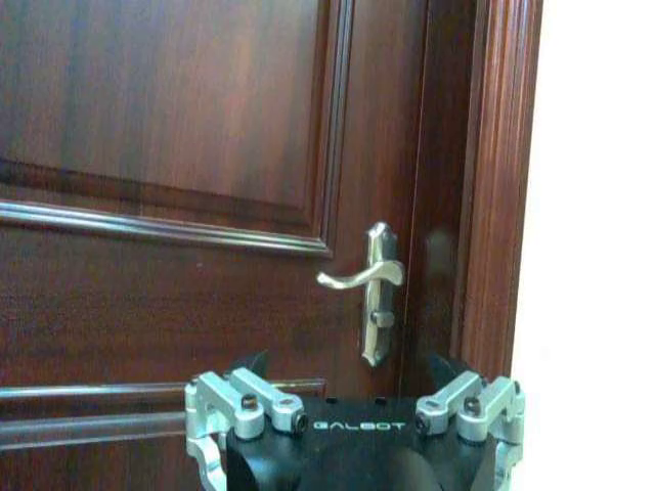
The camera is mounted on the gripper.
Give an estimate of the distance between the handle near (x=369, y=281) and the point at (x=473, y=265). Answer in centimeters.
12.9 centimeters.
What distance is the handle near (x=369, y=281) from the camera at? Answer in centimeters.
43.9 centimeters.
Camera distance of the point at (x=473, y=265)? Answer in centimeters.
37.7 centimeters.
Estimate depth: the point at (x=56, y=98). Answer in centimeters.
32.0 centimeters.
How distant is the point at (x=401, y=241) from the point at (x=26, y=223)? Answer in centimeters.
41.8 centimeters.
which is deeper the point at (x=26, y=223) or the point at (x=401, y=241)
The point at (x=401, y=241).
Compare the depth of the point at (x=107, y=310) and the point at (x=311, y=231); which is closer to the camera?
The point at (x=107, y=310).
